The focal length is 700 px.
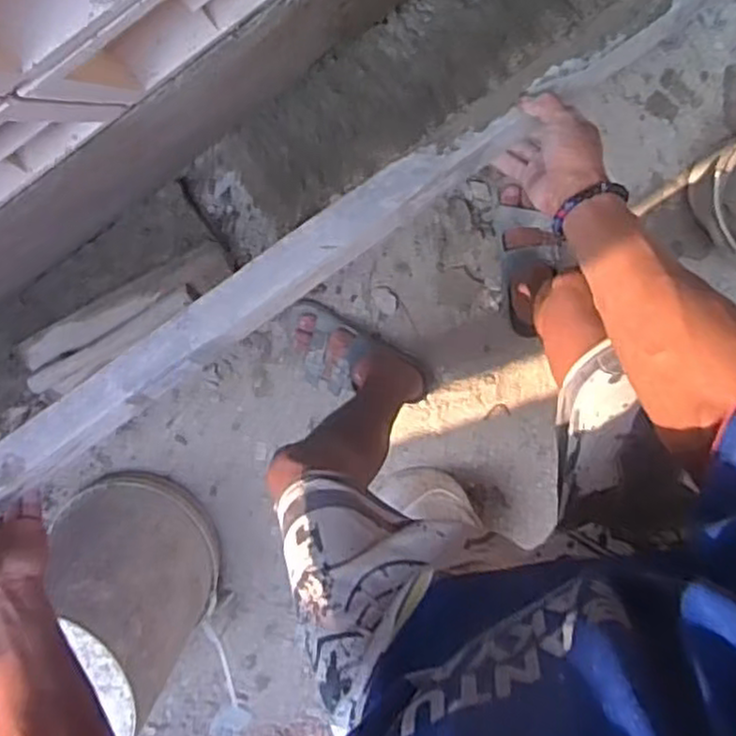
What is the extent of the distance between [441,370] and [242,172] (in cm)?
47.0

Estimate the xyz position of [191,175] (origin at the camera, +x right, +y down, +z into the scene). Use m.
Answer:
(-0.302, -0.329, 1.120)

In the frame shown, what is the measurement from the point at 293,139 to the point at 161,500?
633 millimetres

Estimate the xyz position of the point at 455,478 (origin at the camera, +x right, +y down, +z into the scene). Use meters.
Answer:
(0.140, 0.167, 1.292)

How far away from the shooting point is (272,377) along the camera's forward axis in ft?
4.02

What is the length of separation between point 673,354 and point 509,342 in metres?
0.74

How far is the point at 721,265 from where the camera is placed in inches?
45.80

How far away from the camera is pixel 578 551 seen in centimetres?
61.4

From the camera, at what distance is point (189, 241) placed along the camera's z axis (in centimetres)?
114.0

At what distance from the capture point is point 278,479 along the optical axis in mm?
814

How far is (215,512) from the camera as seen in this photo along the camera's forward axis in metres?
1.30

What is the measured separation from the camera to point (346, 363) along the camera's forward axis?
1169 millimetres

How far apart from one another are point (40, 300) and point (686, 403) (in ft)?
3.43

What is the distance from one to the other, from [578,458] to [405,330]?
0.56 metres

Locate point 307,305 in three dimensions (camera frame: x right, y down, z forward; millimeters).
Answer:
(-106, -115, 1165)

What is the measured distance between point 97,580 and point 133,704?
15.7 centimetres

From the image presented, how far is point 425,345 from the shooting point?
120.6cm

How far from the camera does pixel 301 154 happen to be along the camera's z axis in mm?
1073
